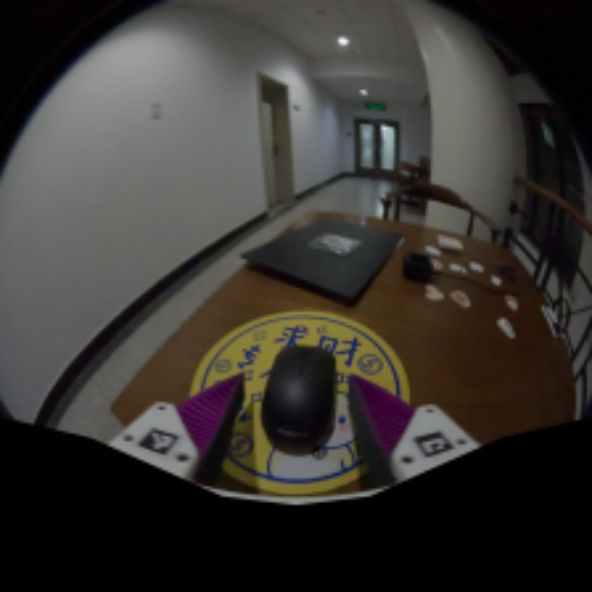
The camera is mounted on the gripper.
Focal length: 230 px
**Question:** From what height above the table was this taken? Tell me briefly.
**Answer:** The camera is at 19.6 cm.

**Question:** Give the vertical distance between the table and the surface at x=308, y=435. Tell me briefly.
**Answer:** It's 2.4 cm up.

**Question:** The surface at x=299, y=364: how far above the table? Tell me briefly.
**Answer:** It's 4.0 cm up.

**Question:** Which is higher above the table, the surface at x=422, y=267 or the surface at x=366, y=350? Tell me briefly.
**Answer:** The surface at x=422, y=267 is higher.

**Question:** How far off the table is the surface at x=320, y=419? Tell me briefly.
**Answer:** Its height is 2.7 cm.

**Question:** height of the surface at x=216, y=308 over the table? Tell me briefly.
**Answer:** Its height is 0.0 cm.

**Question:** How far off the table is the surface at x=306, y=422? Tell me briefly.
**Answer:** Its height is 3.1 cm.

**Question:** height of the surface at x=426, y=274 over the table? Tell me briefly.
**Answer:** It's 1.5 cm up.

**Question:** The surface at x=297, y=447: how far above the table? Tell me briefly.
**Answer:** It's 1.6 cm up.

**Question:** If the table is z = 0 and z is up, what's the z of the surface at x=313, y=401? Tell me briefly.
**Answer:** It's 3.6 cm up.

